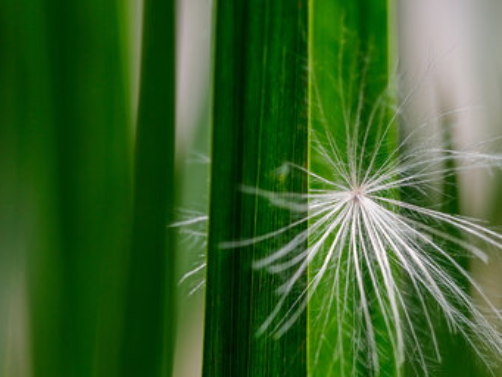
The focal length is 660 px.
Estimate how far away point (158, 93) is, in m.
0.068
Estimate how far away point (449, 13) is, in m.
0.077
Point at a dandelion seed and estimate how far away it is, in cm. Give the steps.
Position in the image: (387, 252)
Edge pixels: (314, 137), (488, 364)
Span in the image = √((488 − 314)² + (364 − 137)²) = 286 px
True span ≈ 2.5 cm
Depth = focal length × true span / span in the image = 660 × 2.5 / 286 = 5.8 cm
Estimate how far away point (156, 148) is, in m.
0.067
